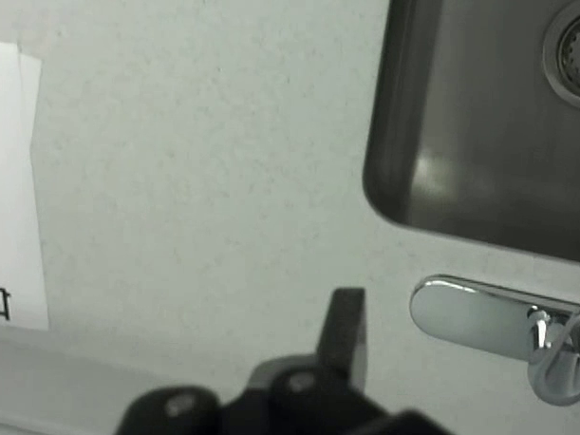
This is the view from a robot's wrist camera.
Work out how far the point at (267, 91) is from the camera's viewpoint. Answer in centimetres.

58.8 cm.

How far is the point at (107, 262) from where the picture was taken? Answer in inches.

27.1 in.

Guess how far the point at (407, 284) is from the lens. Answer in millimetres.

602 mm.

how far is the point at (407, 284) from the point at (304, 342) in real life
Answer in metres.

0.118 m.

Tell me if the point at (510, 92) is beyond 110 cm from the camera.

No.

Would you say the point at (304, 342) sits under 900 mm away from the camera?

Yes.

